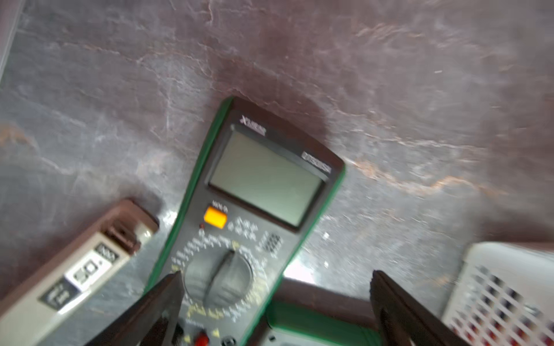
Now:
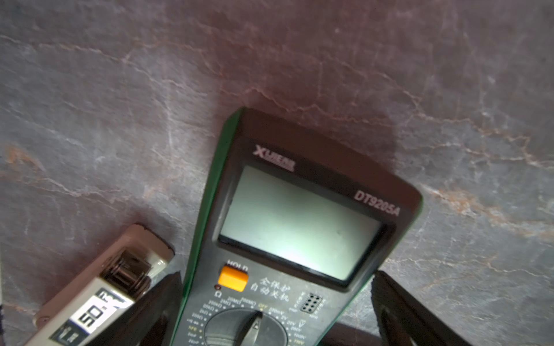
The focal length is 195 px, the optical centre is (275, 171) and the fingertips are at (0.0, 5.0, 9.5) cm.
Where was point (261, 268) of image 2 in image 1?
[237, 209]
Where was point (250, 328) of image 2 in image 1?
[222, 266]
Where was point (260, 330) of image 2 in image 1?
[231, 268]
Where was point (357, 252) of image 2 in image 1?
[305, 201]
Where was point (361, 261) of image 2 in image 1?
[307, 209]
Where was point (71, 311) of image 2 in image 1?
[67, 267]
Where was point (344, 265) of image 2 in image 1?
[296, 211]
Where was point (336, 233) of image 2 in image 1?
[290, 185]
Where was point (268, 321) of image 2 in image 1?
[238, 260]
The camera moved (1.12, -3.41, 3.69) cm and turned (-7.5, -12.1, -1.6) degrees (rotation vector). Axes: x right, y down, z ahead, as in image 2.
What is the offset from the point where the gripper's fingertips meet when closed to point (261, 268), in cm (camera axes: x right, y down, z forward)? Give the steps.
Same point in image 1: (237, 209)
Lens distortion: small
With the camera's turn undone = (237, 209) rotated by (7.5, 12.1, 1.6) degrees = (278, 182)
Parallax in y = 182 - 268 = -86 px
Pixels from centre = 182 - 171 = 11 px
Depth = (focal length * move down - pixels from centre * move ahead) / parallax = (195 * (-3.41) - 11 * 3.69) / (-86) = (-664.95 - 40.59) / (-86) = -705.54 / (-86) = 8.2 cm
Right of the camera ≈ -0.6 cm
Down from the camera ≈ 3.8 cm
From the fingertips = (right, down, depth) - fingertips = (-0.6, 3.8, 8.2) - (0.0, 5.0, 9.5) = (-0.6, -1.2, -1.3) cm
Is that point where the fingertips would close? maybe
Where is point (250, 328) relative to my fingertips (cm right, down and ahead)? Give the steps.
Same point in image 1: (222, 266)
Lens distortion: small
With the camera's turn undone = (222, 266) rotated by (7.5, 12.1, 1.6) degrees = (264, 233)
Parallax in y = 233 - 328 = -95 px
Pixels from centre = 233 - 171 = 62 px
Depth = (focal length * move down - pixels from centre * move ahead) / parallax = (195 * (-3.41) - 62 * 3.69) / (-95) = (-664.95 - 228.78) / (-95) = -893.73 / (-95) = 9.4 cm
Right of the camera ≈ -1.2 cm
Down from the camera ≈ 7.1 cm
From the fingertips = (right, down, depth) - fingertips = (-1.2, 7.1, 9.4) - (0.0, 5.0, 9.5) = (-1.2, 2.1, -0.1) cm
Is that point where the fingertips would close? maybe
